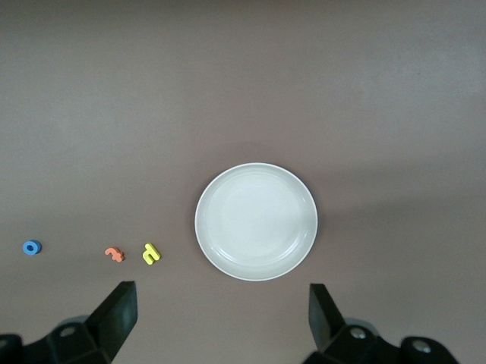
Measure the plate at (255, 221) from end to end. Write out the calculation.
Actual span ≈ 19.7 cm
Edge pixels: (195, 221), (317, 221)
Span in the image = 317 - 195 = 122 px
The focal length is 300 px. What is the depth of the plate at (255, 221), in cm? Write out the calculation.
Depth = focal length · actual span / span in the image = 300 · 19.7 / 122 = 48.4 cm
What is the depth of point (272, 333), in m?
0.530
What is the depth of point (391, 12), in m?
0.447
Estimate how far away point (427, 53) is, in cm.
45.7
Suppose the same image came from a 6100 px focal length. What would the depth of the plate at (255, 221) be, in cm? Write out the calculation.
Depth = focal length · actual span / span in the image = 6100 · 19.7 / 122 = 985.0 cm
